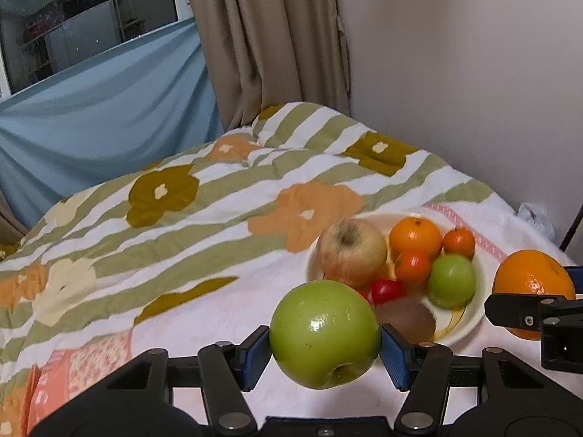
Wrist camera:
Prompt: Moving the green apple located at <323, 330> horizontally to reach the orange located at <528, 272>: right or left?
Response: right

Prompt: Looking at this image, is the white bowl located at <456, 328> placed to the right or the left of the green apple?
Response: right

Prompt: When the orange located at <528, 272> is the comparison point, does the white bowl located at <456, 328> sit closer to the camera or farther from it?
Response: farther

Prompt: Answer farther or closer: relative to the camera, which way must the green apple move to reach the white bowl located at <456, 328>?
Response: farther

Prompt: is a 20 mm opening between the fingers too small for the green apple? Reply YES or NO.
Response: YES

